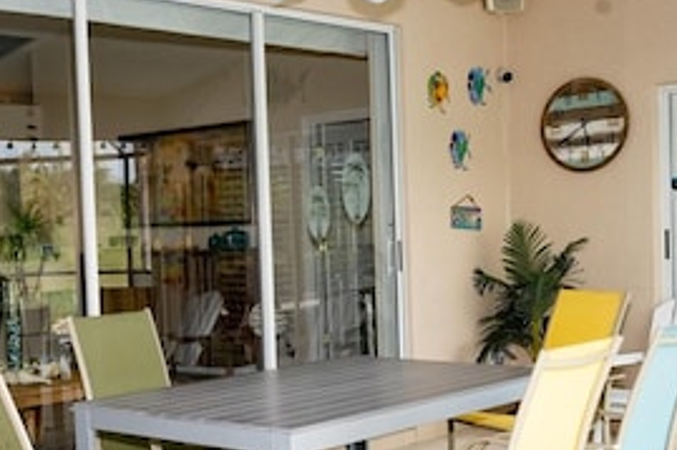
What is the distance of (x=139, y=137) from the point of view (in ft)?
17.5

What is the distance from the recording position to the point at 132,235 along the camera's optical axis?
5.27 meters

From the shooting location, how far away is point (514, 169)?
304 inches

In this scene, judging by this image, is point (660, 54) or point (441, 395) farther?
point (660, 54)

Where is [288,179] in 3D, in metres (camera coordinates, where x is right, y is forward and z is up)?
(-0.28, 6.15, 0.25)

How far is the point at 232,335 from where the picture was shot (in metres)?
5.80

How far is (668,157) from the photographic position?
7.20 metres

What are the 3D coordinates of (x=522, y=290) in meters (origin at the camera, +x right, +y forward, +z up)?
(1.15, 7.19, -0.42)

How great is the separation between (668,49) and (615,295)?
2717 mm

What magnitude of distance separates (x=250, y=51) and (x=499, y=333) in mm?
2546

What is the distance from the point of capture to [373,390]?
13.0 ft

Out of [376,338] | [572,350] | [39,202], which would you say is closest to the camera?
[572,350]

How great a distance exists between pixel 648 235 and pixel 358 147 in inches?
76.1

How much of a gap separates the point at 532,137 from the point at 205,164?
2709 mm

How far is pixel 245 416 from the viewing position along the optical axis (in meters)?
3.43

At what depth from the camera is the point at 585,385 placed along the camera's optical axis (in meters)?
3.21

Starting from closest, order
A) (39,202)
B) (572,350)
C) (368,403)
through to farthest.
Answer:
(572,350) → (368,403) → (39,202)

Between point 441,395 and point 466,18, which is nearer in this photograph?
point 441,395

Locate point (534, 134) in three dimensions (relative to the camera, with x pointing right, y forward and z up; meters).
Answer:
(1.28, 7.60, 0.59)

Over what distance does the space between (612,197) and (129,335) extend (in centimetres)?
386

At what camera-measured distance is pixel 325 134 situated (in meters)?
6.47

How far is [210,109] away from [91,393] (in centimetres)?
205

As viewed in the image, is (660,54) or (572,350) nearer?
(572,350)
